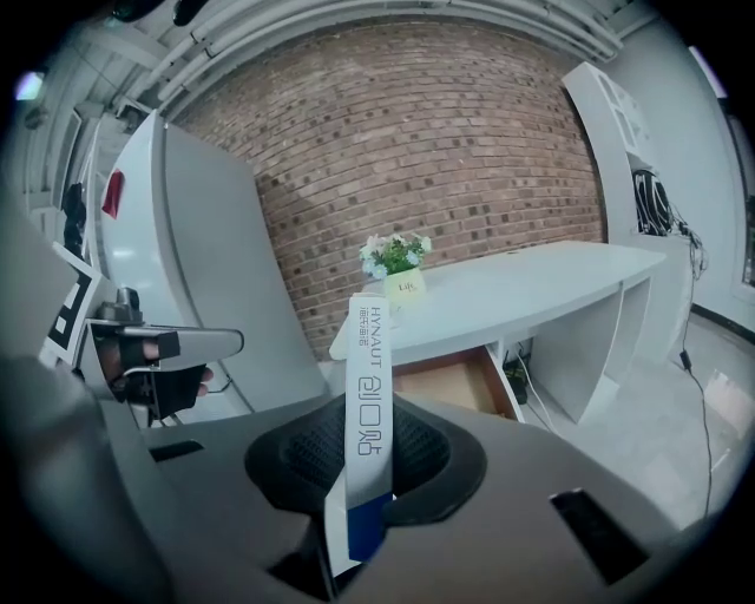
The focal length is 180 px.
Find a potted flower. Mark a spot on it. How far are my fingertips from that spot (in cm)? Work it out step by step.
Where the fingertips would meet: at (365, 386), depth ≈ 10.7 cm
Potted flower: at (392, 258), depth ≈ 42.6 cm
Forward = object depth − fingertip depth = 42.6 − 10.7 = 31.9 cm
Right of the fingertips ≈ 4.5 cm
Down from the fingertips ≈ -16.1 cm
Total distance = √(forward² + right² + down²) = √(31.9² + 4.5² + (-16.1)²) = 36.0 cm
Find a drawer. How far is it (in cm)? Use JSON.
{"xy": [467, 378], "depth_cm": 42.9}
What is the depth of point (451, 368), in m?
0.463
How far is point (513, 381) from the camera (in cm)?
82.4
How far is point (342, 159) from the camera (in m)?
0.670
